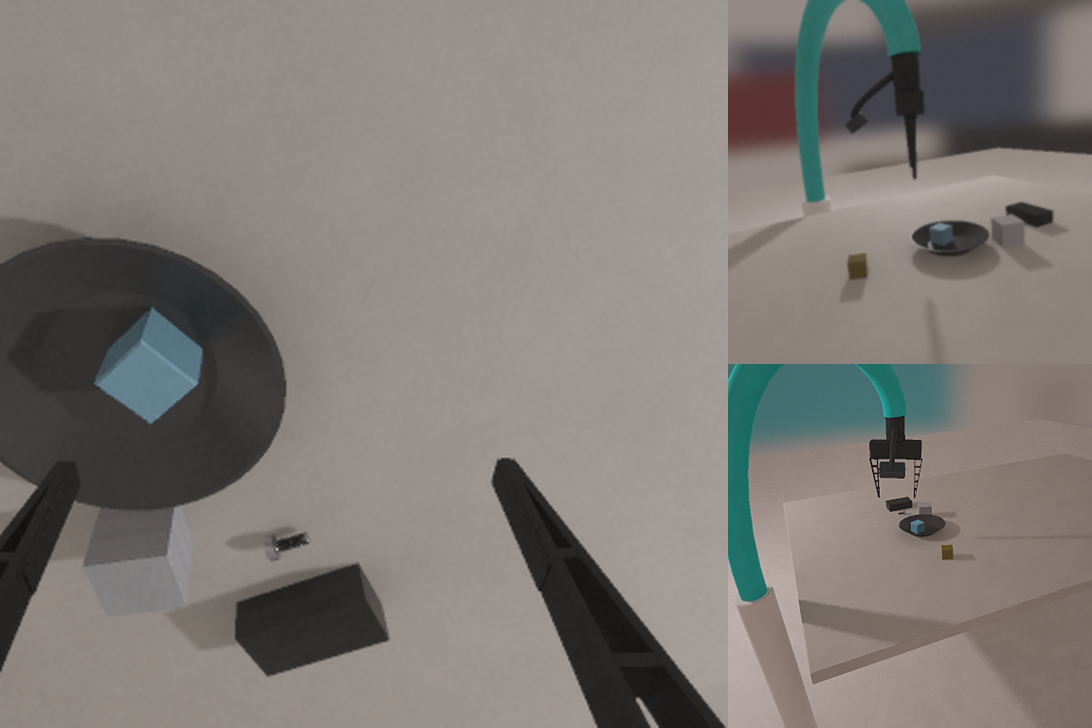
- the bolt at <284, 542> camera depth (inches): 13
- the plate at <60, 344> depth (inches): 10
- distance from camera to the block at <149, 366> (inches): 9
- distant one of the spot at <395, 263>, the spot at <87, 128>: spot at <395, 263>
